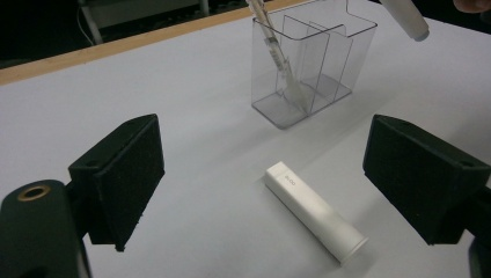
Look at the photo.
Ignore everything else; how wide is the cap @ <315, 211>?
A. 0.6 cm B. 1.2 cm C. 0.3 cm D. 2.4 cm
D

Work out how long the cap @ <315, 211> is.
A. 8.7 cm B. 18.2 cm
A

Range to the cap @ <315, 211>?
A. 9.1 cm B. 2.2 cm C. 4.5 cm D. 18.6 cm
D

